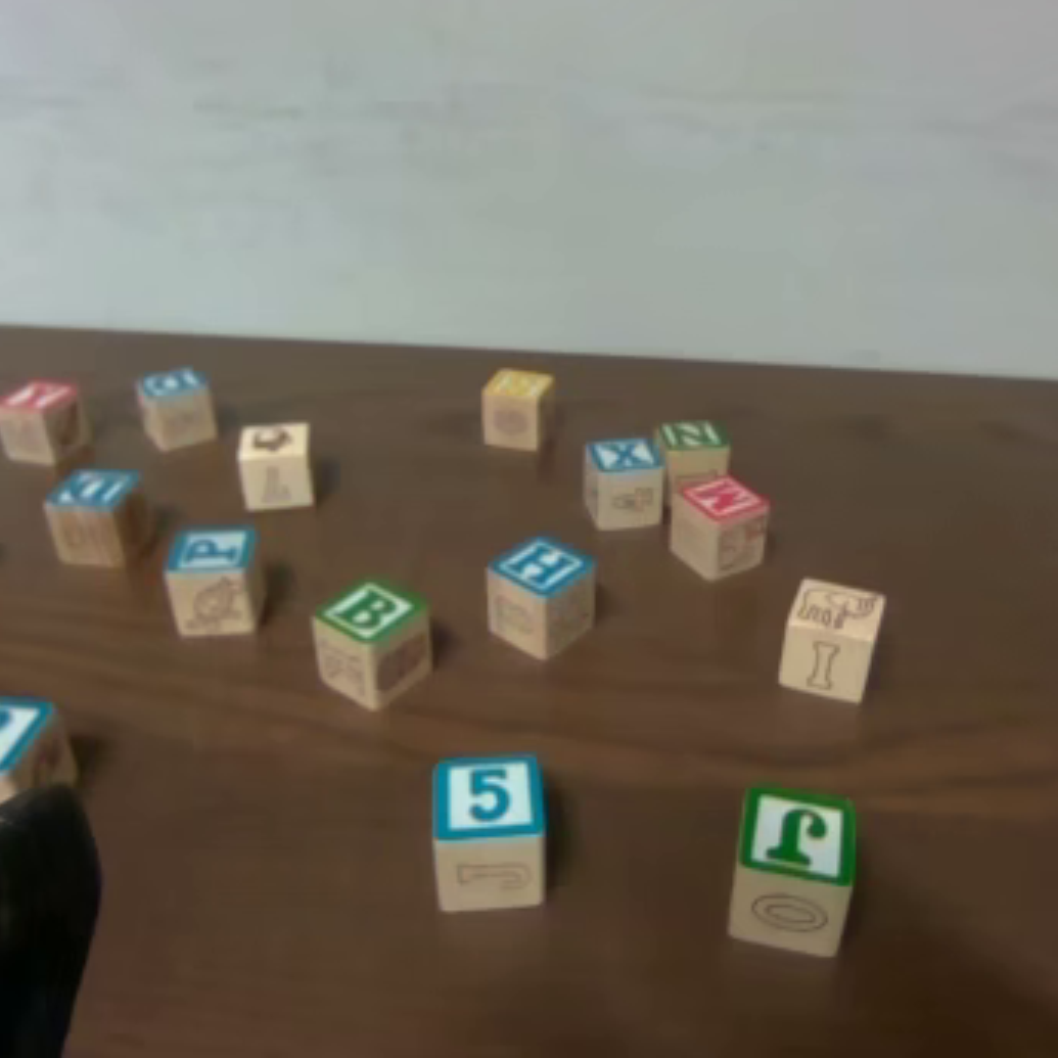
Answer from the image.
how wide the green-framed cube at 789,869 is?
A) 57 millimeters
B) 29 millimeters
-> B
